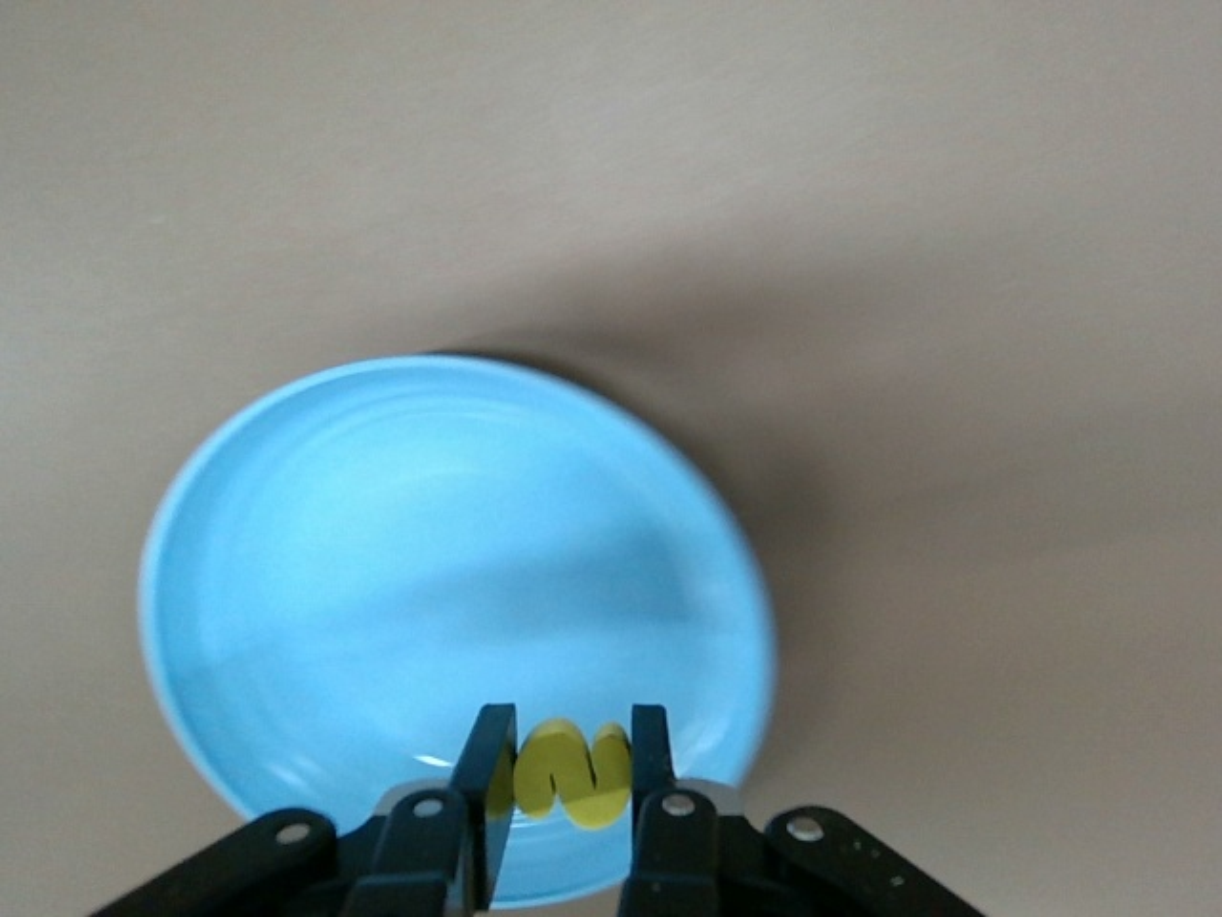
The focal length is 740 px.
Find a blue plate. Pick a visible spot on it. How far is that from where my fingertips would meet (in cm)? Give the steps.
Where the fingertips would meet: at (570, 746), depth ≈ 16.4 cm
Blue plate: at (409, 543), depth ≈ 24.5 cm
Forward = object depth - fingertip depth = 24.5 - 16.4 = 8.1 cm
Right of the fingertips ≈ -5.8 cm
Down from the fingertips ≈ -3.7 cm
Distance = sqrt(forward^2 + right^2 + down^2) = sqrt(8.1^2 + (-5.8)^2 + (-3.7)^2) = 10.6 cm
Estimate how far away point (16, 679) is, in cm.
27.3
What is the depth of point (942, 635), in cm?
25.3
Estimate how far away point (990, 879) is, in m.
0.282
